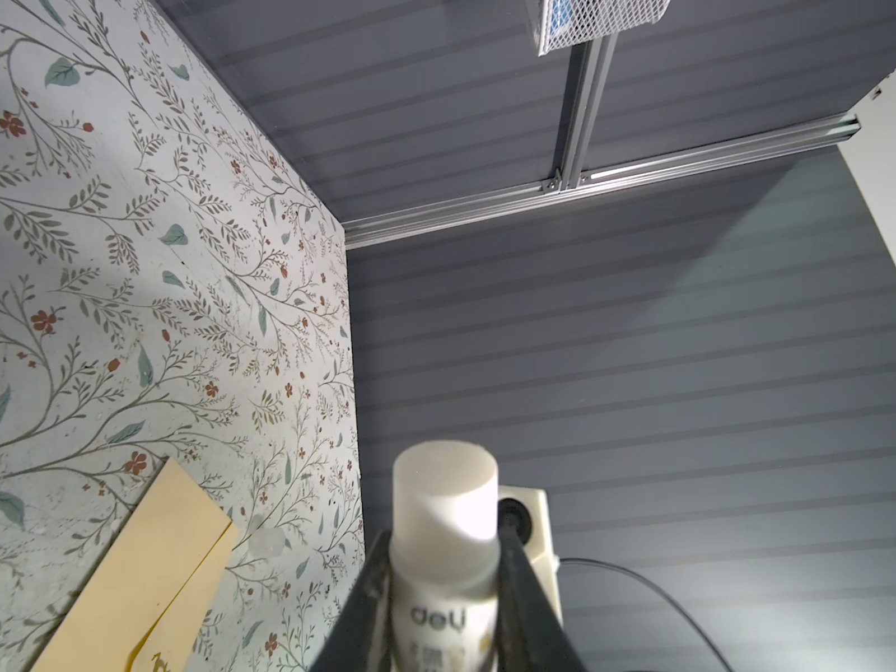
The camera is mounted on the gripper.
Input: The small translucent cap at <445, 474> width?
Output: 2.1 cm
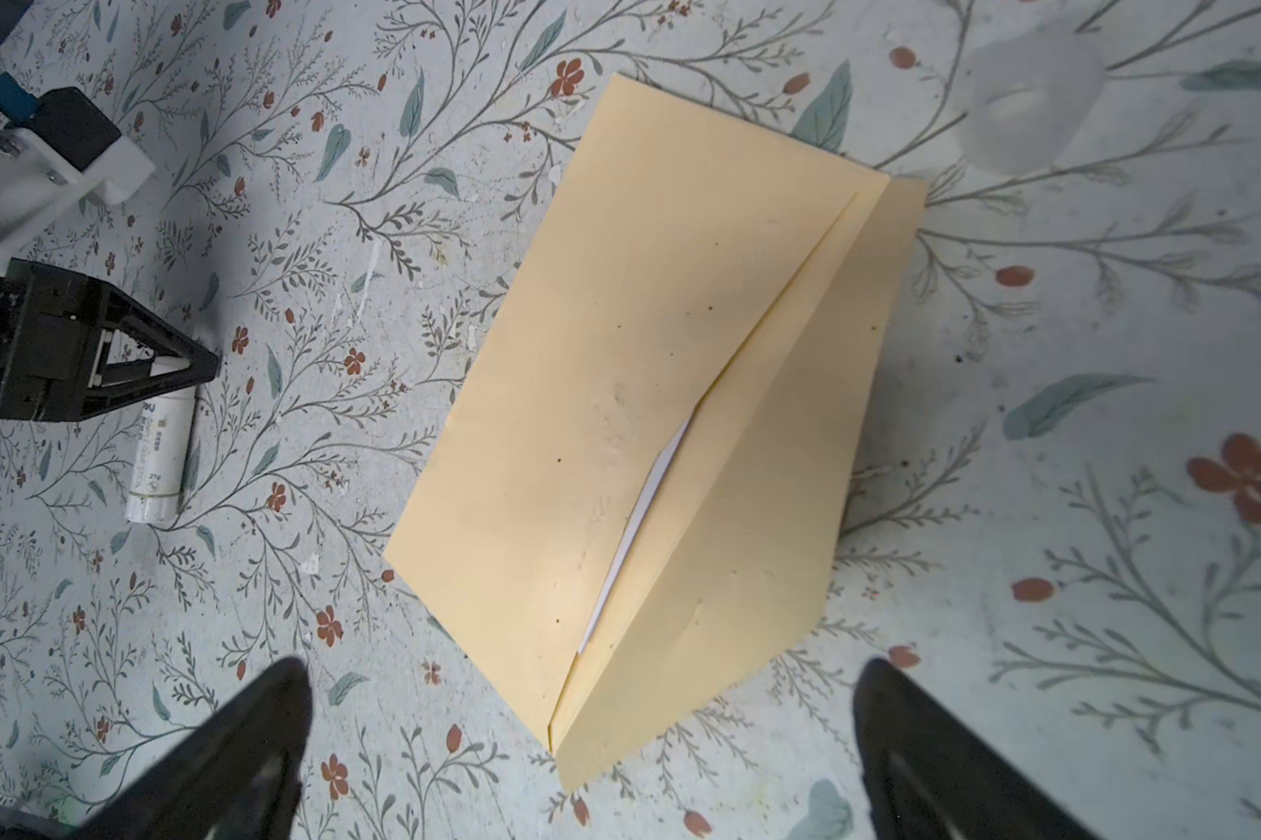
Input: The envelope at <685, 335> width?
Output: 14.9 cm
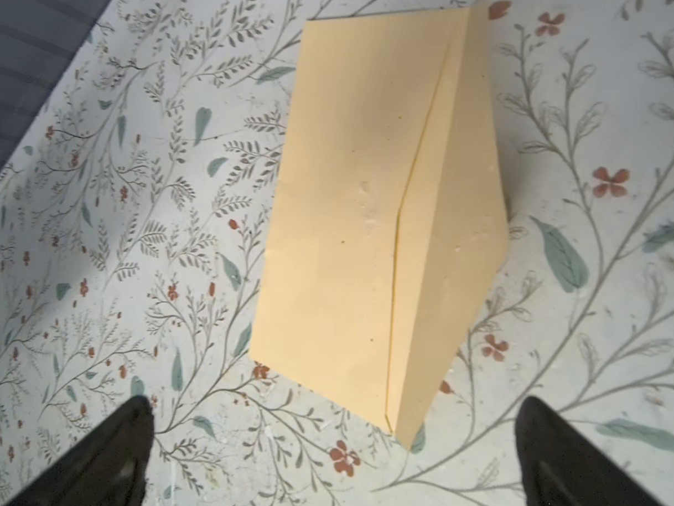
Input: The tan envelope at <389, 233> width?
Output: 14.4 cm
